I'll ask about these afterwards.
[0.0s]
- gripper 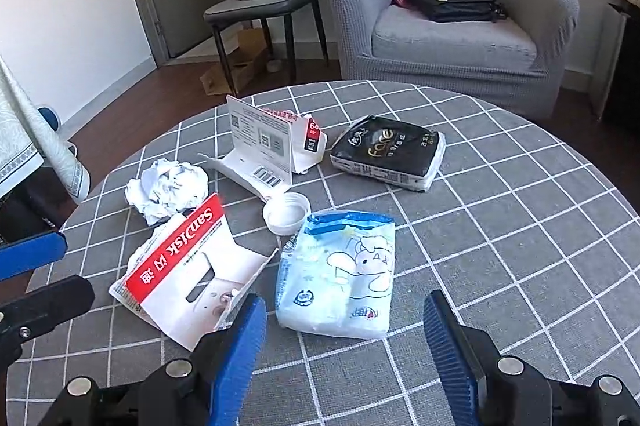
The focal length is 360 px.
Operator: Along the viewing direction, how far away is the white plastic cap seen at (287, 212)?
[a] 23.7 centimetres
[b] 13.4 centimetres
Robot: [a] 23.7 centimetres
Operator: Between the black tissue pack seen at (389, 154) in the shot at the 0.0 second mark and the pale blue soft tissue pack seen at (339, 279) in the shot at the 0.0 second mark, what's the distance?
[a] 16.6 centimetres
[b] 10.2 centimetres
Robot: [b] 10.2 centimetres
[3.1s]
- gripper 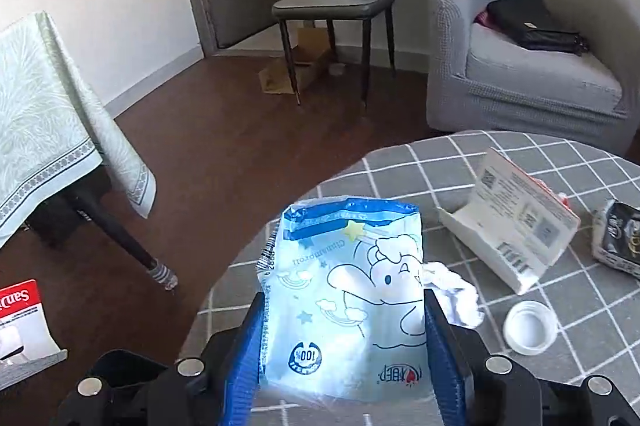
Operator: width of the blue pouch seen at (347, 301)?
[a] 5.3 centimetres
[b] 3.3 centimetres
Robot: [a] 5.3 centimetres
